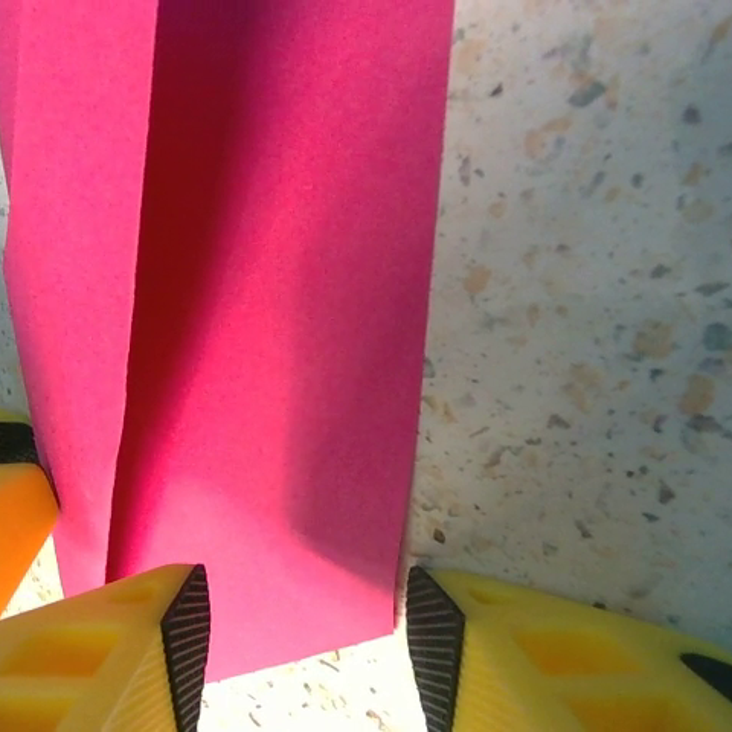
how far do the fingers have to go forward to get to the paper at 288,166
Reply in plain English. Looking down the gripper's axis, the fingertips are behind the paper at 288,166 by 1.9 cm.
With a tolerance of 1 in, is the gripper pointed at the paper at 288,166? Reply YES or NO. NO
